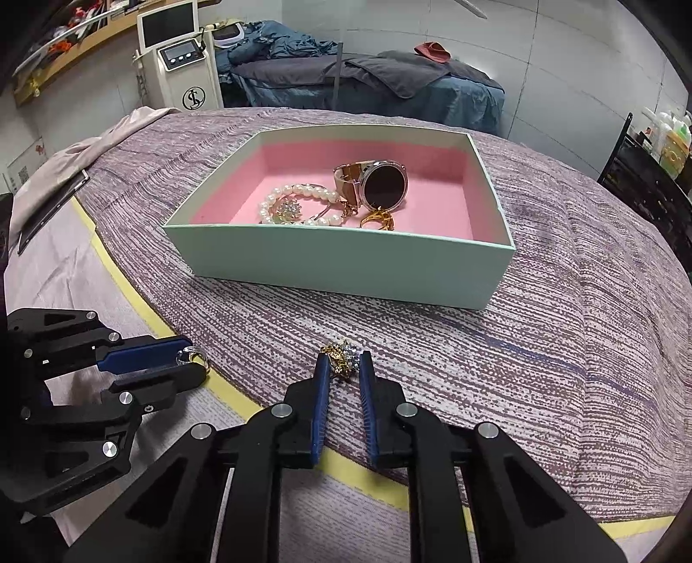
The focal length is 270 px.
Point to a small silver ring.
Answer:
(190, 356)

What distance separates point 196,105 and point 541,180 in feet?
5.054

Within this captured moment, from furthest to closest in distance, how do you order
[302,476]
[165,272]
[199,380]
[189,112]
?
[189,112], [165,272], [199,380], [302,476]

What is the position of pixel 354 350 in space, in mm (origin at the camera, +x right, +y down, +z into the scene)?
(4, 30, 131)

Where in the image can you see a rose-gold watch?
(372, 184)

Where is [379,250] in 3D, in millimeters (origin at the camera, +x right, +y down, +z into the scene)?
(15, -19, 118)

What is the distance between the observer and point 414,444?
0.067m

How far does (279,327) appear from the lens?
5.68 inches

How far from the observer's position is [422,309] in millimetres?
143

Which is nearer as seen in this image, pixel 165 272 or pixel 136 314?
pixel 136 314

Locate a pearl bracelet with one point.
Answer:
[299, 202]

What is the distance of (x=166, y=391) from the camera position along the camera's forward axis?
0.101 m

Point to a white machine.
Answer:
(182, 69)

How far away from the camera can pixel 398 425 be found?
76 mm

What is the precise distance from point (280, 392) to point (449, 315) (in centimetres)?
9.8

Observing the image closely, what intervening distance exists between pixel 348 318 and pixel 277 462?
0.299 ft

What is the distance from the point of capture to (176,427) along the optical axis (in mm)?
107

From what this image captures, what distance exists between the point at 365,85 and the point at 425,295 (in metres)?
0.795

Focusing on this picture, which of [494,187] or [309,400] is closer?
[309,400]

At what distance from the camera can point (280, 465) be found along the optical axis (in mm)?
62

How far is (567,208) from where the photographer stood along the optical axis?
0.190 m
